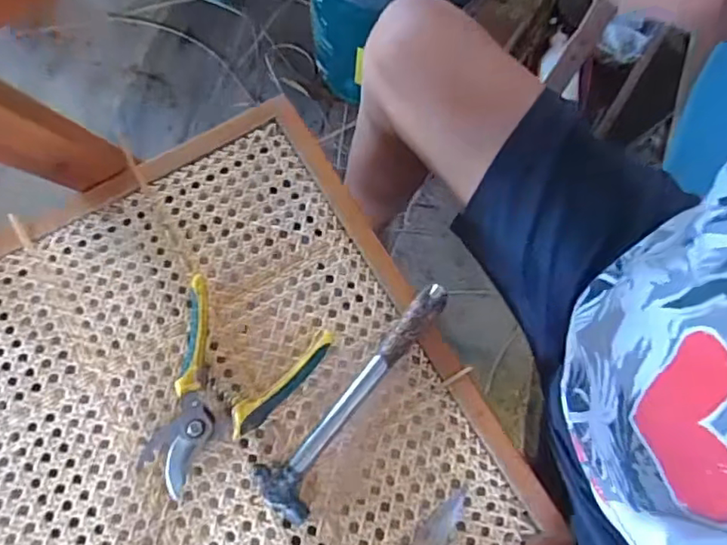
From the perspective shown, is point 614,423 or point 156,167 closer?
point 614,423

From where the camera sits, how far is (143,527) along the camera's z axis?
464 mm

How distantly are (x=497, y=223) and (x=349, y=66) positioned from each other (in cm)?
59.2

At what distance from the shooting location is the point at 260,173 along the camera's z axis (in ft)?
1.88

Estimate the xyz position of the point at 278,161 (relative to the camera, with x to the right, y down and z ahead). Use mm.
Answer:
(-87, -113, 578)

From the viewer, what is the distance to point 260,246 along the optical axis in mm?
550

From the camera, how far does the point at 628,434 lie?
0.34 metres

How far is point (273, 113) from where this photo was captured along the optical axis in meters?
0.59

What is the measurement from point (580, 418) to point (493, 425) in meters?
0.12

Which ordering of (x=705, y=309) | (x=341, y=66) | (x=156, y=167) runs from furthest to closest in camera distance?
1. (x=341, y=66)
2. (x=156, y=167)
3. (x=705, y=309)

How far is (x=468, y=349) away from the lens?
3.148 feet

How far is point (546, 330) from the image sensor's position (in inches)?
22.43

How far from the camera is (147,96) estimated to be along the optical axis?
1122 mm

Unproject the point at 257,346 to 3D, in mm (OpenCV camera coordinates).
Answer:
(-98, 68, 520)

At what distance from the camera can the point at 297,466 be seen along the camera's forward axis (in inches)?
18.61

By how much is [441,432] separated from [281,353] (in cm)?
15.8

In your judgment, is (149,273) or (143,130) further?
(143,130)

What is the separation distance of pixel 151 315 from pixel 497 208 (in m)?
0.35

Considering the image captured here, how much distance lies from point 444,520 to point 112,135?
3.107ft

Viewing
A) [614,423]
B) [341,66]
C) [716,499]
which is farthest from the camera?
[341,66]

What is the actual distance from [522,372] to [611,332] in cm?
62.7

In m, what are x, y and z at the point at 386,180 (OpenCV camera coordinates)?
(0.027, -0.114, 0.708)

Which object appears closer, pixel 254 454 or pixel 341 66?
pixel 254 454
